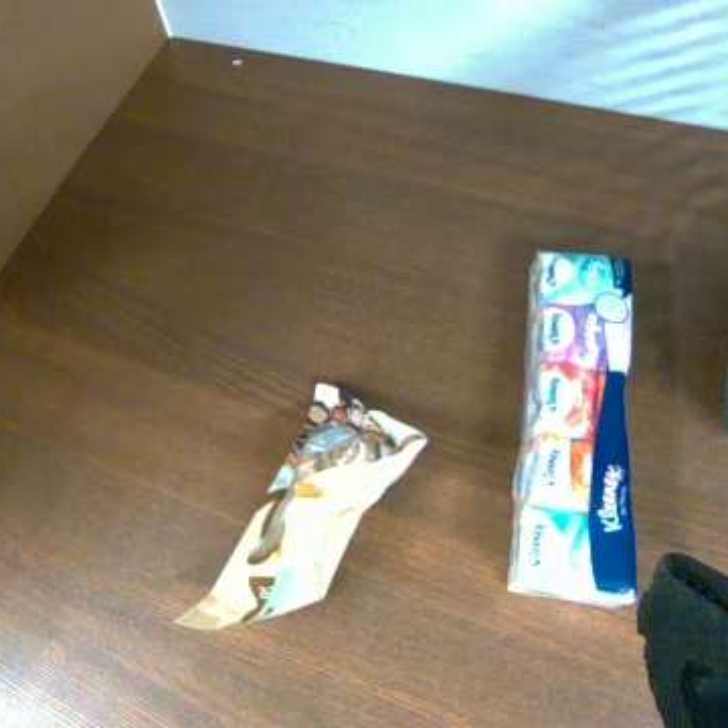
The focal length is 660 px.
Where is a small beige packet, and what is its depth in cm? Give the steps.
Location: (356, 447)
Edge pixels: (246, 622), (373, 410)
Size in pixels = √((373 − 246)² + (622 − 410)²) = 247 px
Real size ≈ 17.7 cm
Distance from the camera = focal length × real size ÷ size in pixels = 660 × 17.7 ÷ 247 = 47.3 cm
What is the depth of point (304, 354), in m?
0.59
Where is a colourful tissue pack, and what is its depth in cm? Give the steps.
Location: (571, 536)
Edge pixels: (522, 425), (625, 431)
Size in pixels = √((625 − 522)² + (431 − 425)²) = 103 px
Real size ≈ 6.9 cm
Distance from the camera = focal length × real size ÷ size in pixels = 660 × 6.9 ÷ 103 = 44.2 cm
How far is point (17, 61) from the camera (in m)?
0.62
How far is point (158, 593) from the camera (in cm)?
50.9
